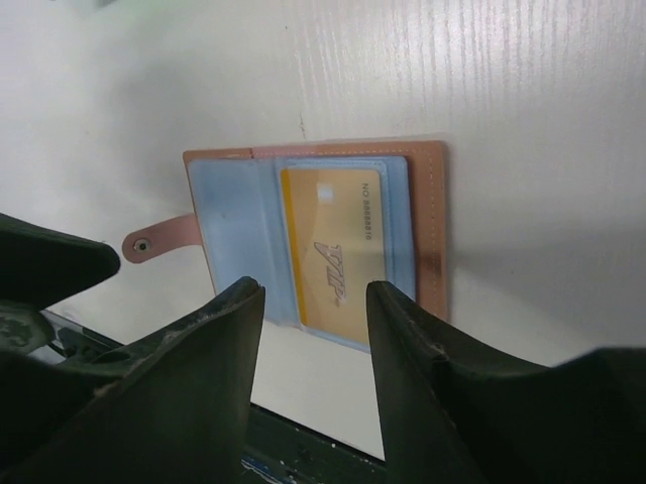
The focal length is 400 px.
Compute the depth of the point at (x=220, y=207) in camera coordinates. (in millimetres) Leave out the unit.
228
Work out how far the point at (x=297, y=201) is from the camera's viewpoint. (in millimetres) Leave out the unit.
191
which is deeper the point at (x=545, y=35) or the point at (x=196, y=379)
point at (x=545, y=35)
